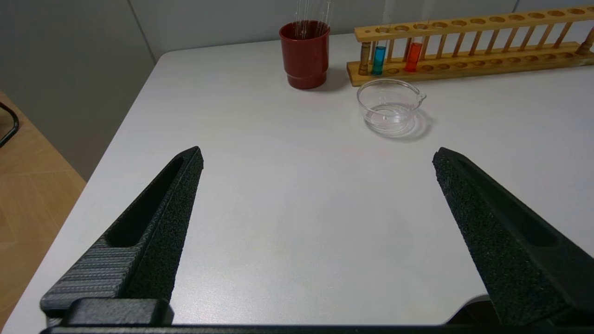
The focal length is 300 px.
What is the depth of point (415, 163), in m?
0.374
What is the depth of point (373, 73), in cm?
51.2
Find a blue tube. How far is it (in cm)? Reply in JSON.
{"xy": [380, 49], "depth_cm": 48.4}
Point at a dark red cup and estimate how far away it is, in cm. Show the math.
Position in the image: (304, 51)
Edges: (283, 57), (328, 52)
Apparent size = √((328 - 283)² + (57 - 52)²) = 45 px
Real size ≈ 7.4 cm
Distance from the camera = focal length × real size / apparent size = 300 × 7.4 / 45 = 49.3 cm
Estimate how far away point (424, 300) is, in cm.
26.4
